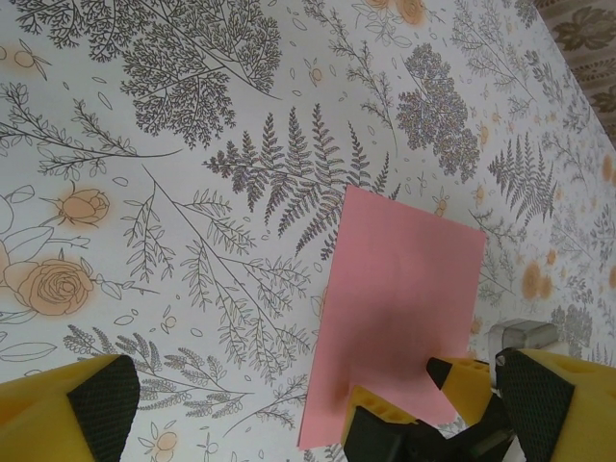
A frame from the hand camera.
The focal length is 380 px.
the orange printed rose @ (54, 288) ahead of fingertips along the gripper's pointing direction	7.5cm.
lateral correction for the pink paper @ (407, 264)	Right.
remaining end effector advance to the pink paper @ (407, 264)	20.1cm.
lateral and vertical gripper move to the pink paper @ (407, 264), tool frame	7.8cm right, 9.0cm down.
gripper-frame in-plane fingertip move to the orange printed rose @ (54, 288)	12.2cm left, 2.8cm down.
